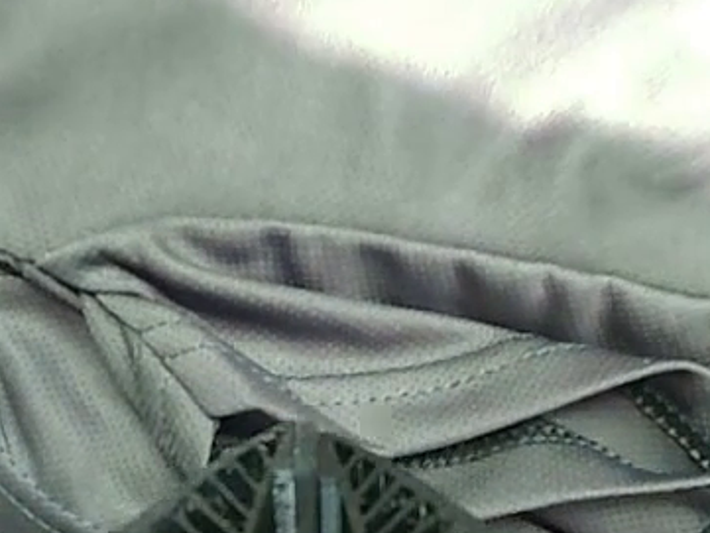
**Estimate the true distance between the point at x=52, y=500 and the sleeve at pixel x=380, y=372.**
61 mm

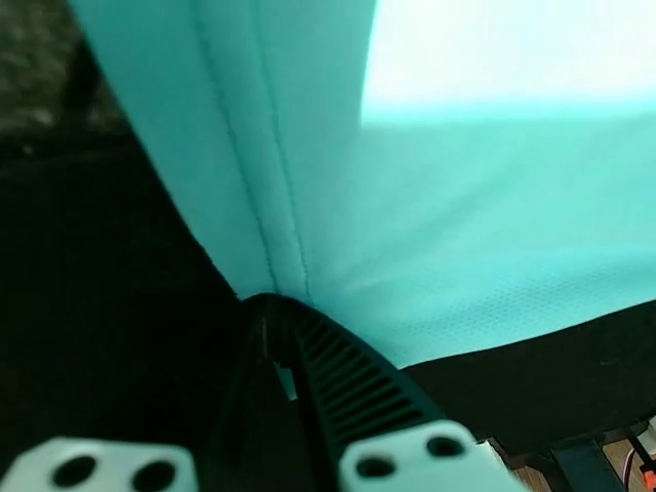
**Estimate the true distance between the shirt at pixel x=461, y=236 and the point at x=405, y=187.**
29 mm

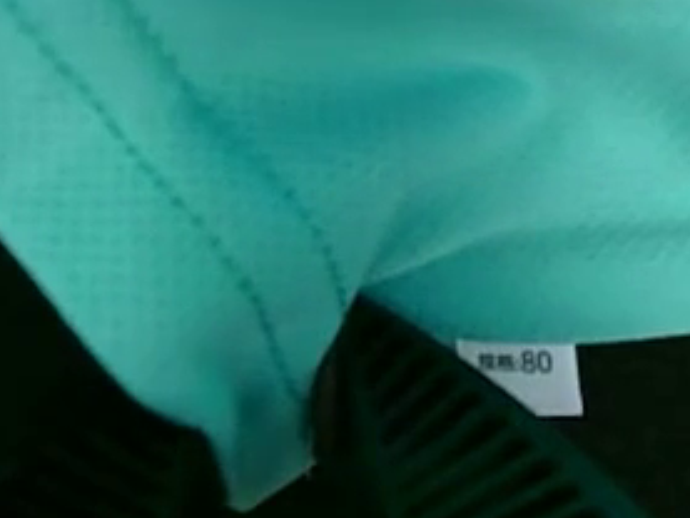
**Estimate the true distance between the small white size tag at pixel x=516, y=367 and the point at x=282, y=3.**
57 mm

